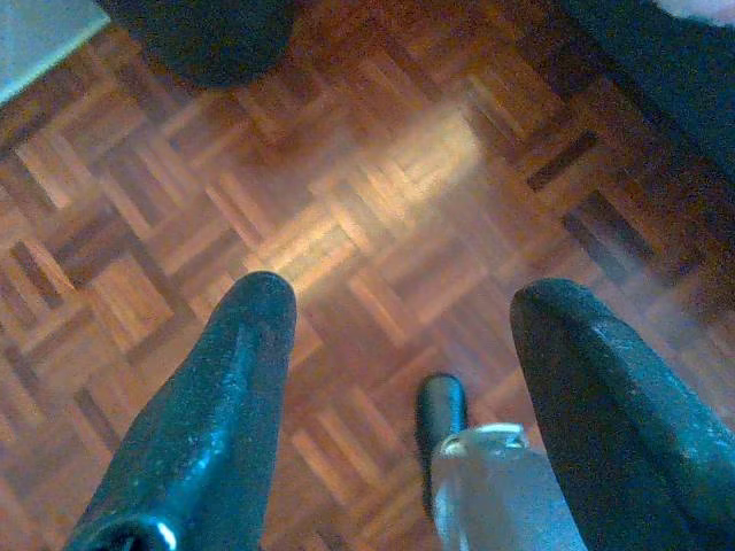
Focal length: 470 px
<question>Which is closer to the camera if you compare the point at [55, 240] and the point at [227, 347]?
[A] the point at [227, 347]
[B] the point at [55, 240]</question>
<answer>A</answer>
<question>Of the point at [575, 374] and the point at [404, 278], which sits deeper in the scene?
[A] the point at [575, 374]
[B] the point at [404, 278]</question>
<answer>B</answer>
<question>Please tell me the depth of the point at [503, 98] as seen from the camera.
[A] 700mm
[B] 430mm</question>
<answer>A</answer>
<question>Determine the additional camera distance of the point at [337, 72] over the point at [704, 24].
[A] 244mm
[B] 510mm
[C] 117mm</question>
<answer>A</answer>
